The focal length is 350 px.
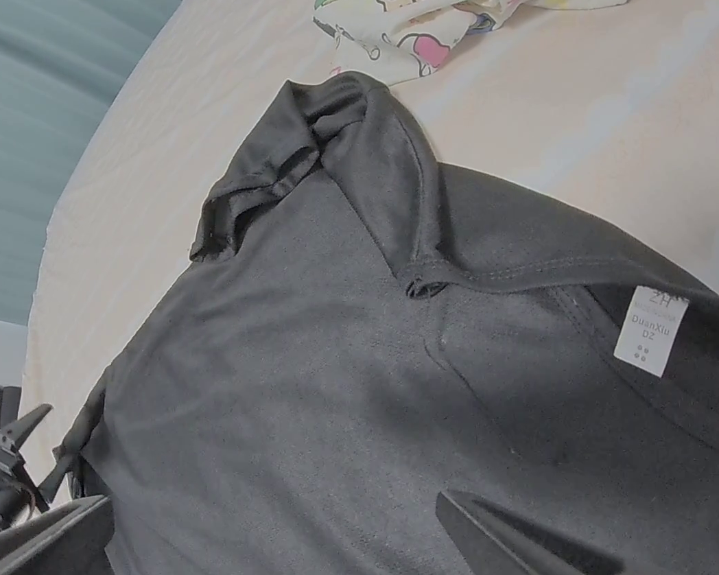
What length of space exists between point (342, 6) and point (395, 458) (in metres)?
0.283

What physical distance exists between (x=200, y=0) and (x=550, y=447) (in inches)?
38.07

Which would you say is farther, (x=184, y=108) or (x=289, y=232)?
(x=184, y=108)

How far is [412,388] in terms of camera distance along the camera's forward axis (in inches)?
6.26

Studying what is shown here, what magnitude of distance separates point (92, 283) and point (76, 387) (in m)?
0.171

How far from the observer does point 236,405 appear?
8.31 inches

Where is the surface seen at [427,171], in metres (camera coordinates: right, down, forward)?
(0.035, -0.057, 0.176)

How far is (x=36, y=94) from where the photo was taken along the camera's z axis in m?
0.925

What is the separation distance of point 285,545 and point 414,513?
0.255 ft

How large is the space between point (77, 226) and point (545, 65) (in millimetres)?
907

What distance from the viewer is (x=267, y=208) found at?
243mm

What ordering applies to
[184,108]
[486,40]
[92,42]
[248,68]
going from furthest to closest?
[92,42], [184,108], [248,68], [486,40]

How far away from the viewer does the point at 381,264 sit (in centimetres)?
18.8

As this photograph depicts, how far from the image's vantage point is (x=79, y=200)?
2.429 feet

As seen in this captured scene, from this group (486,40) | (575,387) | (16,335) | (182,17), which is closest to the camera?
(575,387)

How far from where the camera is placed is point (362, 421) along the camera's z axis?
166 mm

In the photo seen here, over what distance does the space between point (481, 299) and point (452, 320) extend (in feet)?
0.051

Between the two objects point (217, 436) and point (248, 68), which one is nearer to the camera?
point (217, 436)

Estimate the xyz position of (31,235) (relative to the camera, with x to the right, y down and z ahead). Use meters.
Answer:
(-1.692, -0.329, 1.363)

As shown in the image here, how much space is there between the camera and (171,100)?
487 mm

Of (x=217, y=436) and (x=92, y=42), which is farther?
(x=92, y=42)

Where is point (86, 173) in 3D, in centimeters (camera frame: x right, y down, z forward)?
(-73.8, -34.5, 78.7)

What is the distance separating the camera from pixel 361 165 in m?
0.200
